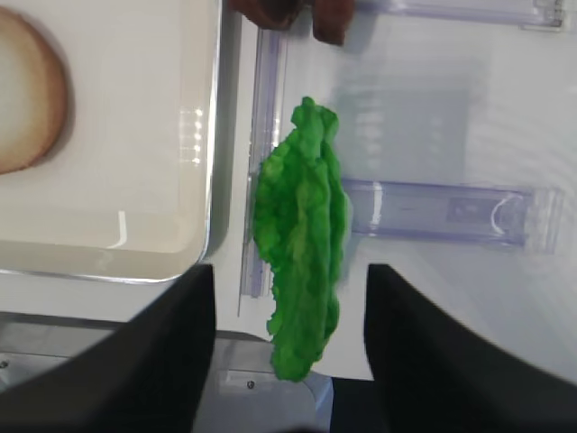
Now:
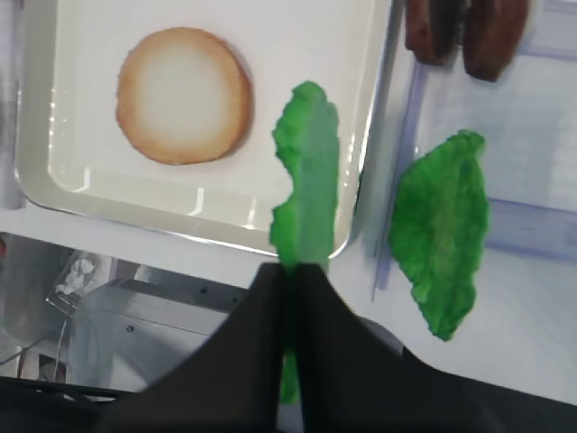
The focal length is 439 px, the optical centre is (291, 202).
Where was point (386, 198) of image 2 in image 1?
[251, 192]
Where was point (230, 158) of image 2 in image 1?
[49, 163]
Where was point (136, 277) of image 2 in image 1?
hidden
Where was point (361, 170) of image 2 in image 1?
[212, 163]
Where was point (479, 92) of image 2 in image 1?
[339, 60]
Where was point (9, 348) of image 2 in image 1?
out of view
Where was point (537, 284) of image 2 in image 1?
[423, 270]
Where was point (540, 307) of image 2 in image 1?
[429, 294]
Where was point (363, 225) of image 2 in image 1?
[229, 227]
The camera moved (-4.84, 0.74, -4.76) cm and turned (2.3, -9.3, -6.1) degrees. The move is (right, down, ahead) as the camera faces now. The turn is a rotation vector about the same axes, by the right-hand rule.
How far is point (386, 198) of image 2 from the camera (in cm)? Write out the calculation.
In image 1: (251, 192)
Lens distortion: small
Corrected for the turn = (251, 192) rotated by (-2.3, 9.3, 6.1) degrees = (323, 209)
Disparity in x = 323 - 386 = -63 px
Pixels from centre = 323 - 291 = 32 px
Depth = (focal length × move right - pixels from centre × move ahead) / disparity = (439 × (-4.84) - 32 × (-4.76)) / (-63) = (-2124.76 - (-152.32)) / (-63) = -1972.44 / (-63) = 31.3 cm
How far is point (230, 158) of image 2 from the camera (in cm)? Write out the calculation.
In image 1: (49, 163)
Lens distortion: small
Corrected for the turn = (49, 163) rotated by (-2.3, 9.3, 6.1) degrees = (140, 163)
Disparity in x = 140 - 230 = -90 px
Pixels from centre = 140 - 291 = -151 px
Depth = (focal length × move right - pixels from centre × move ahead) / disparity = (439 × (-4.84) - (-151) × (-4.76)) / (-90) = (-2124.76 - 718.76) / (-90) = -2843.52 / (-90) = 31.6 cm
